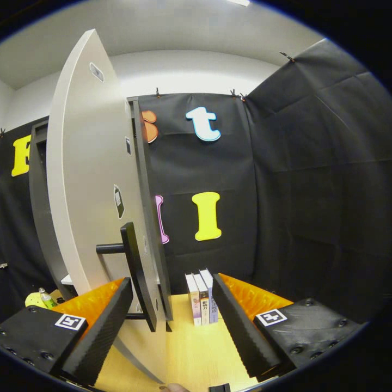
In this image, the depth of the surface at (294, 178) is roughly 83 cm.
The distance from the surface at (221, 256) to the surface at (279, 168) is 71 cm.
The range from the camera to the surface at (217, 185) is 108 cm.
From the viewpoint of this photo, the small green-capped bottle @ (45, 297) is 45 cm away.
